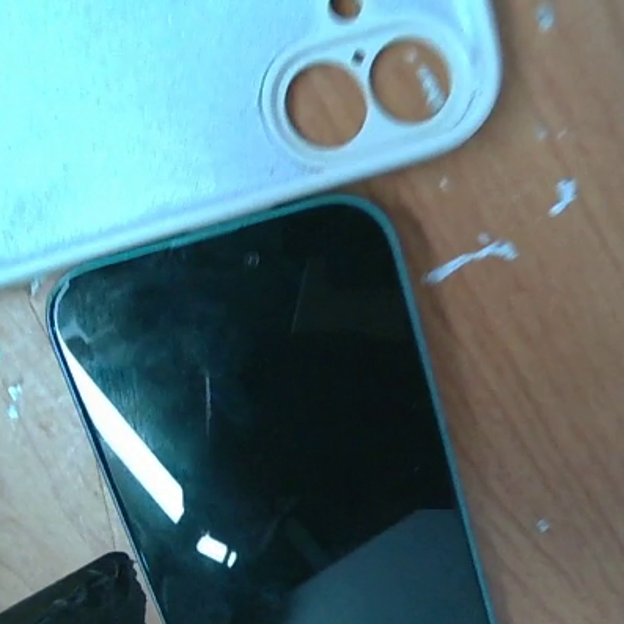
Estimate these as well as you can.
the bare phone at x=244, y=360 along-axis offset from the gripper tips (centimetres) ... 4.3
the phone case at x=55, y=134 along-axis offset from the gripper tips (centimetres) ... 5.7
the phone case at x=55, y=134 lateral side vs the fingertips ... left
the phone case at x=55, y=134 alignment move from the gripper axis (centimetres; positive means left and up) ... (6.6, 5.9)
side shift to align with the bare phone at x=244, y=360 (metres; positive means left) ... 0.030
